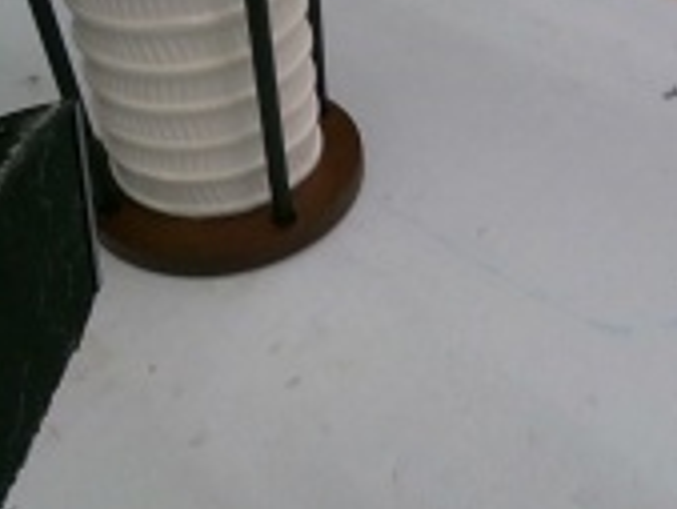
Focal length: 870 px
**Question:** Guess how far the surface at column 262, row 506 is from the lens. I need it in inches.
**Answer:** Approximately 9.1 in.

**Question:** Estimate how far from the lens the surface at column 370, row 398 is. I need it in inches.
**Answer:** Approximately 10.0 in.

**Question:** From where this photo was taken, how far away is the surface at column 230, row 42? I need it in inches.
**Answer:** Approximately 10.1 in.

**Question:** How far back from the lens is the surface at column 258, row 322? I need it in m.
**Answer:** Approximately 0.279 m.

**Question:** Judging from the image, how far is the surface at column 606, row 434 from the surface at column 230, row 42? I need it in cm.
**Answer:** Approximately 15.4 cm.

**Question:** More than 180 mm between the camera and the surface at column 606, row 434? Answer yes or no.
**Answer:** Yes.

